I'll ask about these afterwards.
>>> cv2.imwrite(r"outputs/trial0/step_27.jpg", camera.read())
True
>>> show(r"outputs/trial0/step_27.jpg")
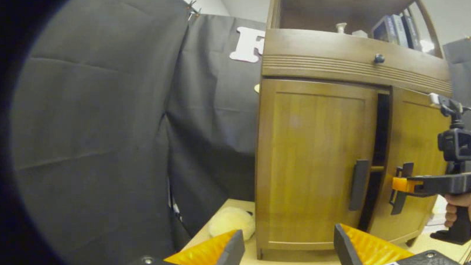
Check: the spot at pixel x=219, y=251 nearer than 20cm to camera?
yes
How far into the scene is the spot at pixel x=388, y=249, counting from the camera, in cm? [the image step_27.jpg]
6.2cm
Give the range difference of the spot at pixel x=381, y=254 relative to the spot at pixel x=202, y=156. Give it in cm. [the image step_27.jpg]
-79.5cm
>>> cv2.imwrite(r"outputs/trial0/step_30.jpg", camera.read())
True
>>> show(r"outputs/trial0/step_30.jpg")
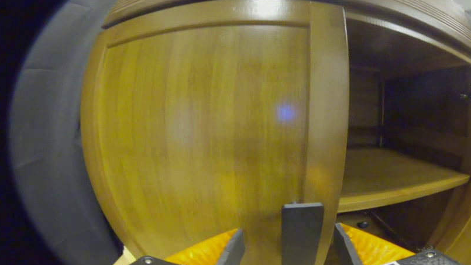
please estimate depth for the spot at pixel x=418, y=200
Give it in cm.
22.1cm
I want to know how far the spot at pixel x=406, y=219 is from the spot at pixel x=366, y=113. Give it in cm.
33.0cm
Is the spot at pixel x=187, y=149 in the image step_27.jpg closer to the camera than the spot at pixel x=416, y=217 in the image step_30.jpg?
no
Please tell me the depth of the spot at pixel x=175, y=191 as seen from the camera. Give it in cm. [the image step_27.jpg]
91.7cm
